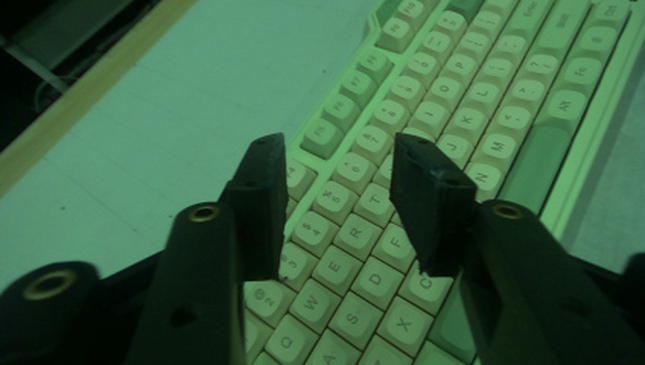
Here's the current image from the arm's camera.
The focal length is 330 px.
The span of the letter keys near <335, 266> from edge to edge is 0.016 m.
